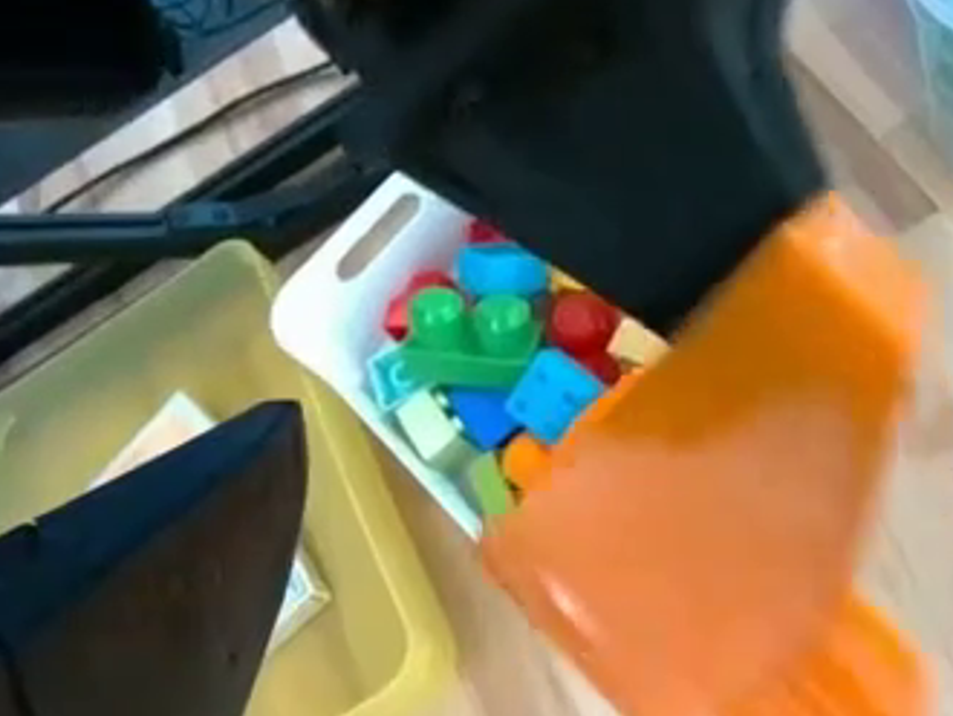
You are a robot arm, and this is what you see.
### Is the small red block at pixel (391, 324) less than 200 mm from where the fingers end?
No.

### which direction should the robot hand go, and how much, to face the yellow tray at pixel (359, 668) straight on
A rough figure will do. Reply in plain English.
Move the gripper 110 mm left and 265 mm down.

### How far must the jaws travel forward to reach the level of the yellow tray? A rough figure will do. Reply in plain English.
Approximately 252 mm.

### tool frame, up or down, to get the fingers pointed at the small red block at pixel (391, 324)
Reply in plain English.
To aim directly at the small red block at pixel (391, 324), the end effector must shift, in its own frame, down.

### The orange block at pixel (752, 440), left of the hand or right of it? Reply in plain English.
Looks like right.

